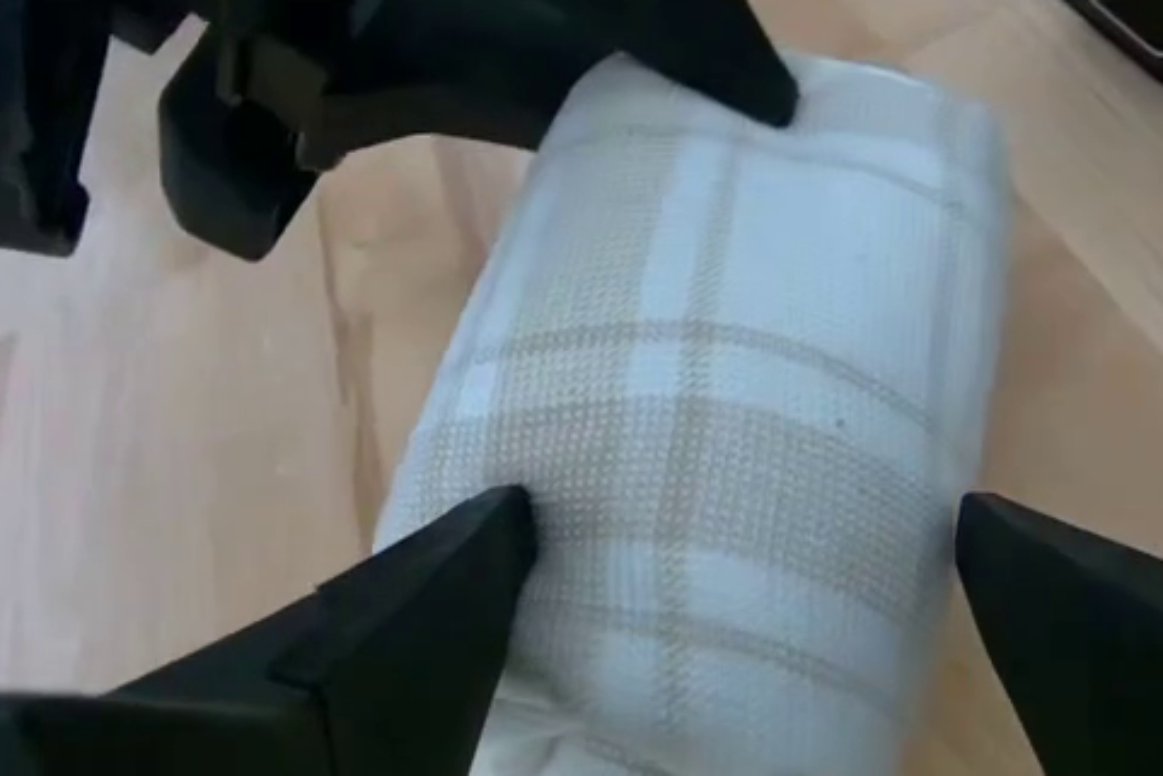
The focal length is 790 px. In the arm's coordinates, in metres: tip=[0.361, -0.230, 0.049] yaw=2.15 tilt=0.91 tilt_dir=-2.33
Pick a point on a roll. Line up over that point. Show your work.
Roll: at (736, 375)
Going straight down, the gripper lands at: (741, 545)
Gap right in the picture: about 0.004 m
Gap up in the picture: about 0.020 m
Picture right, in the arm's axes = (cos(yaw), sin(yaw)) = (cos(2.15), sin(2.15)) = (-0.547, 0.837)
Picture up, in the arm's axes = (-sin(yaw), cos(yaw)) = (-0.837, -0.547)
Move = gap right * picture right + gap up * picture up = 0.004 * (-0.547, 0.837) + 0.020 * (-0.837, -0.547) = (-0.019, -0.008) m
Target = tip + move = (0.361, -0.230) + (-0.019, -0.008) = (0.342, -0.238) m
Distance to move = sqrt((-0.019)^2 + (-0.008)^2) = 0.021 m
Lined up to begin with (within 0.02 m)? 0.021 >= 0.02, so no
